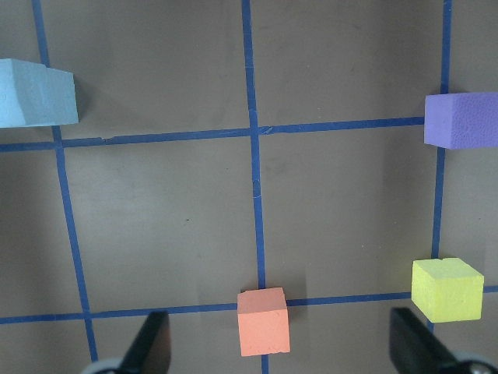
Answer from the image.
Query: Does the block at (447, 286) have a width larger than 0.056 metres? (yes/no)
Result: Yes.
